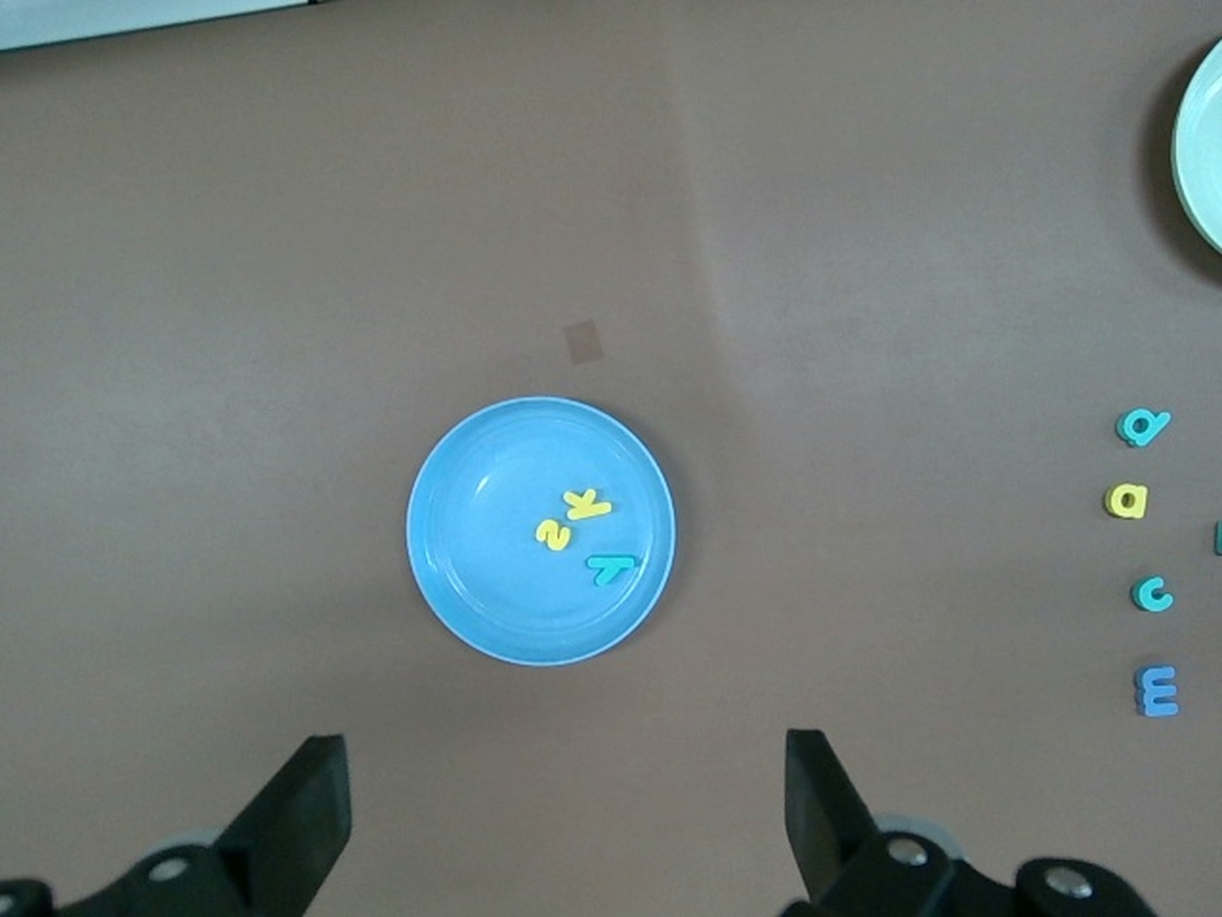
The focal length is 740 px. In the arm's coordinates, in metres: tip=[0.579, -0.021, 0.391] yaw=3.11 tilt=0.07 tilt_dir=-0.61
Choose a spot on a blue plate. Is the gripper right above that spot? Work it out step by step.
Blue plate: pixel (531, 593)
Spot straight below the gripper: (633, 523)
Error right in the image ~ -0.078 m
Error up in the image ~ -0.054 m
Image right, in the arm's axes = (cos(yaw), sin(yaw)) = (cos(3.11), sin(3.11)) = (-1.000, 0.032)
Image up, in the arm's axes = (-sin(yaw), cos(yaw)) = (-0.032, -1.000)
Move = error right * image right + error up * image up = -0.078 * (-1.000, 0.032) + (-0.054) * (-0.032, -1.000) = (0.080, 0.052) m
Goal = tip + move = (0.579, -0.021) + (0.080, 0.052) = (0.659, 0.031) m
Distance to move = sqrt(0.080**2 + 0.052**2) = 0.095 m
Lined up (within 0.02 m)? 0.095 >= 0.02, so no
